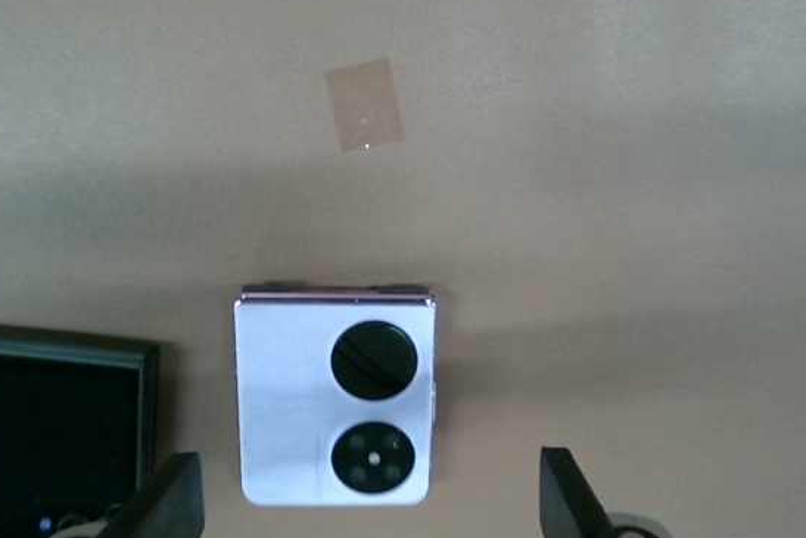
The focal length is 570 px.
Query: Would swinging the camera right bring the squarish black phone at (46, 428) closer to the middle of the image?
[A] no
[B] yes
Result: [A] no
Query: Reading the photo right to left like a line of Arabic text, do you come to the squarish black phone at (46, 428) after or before the photo's centre?
[A] after
[B] before
Result: [A] after
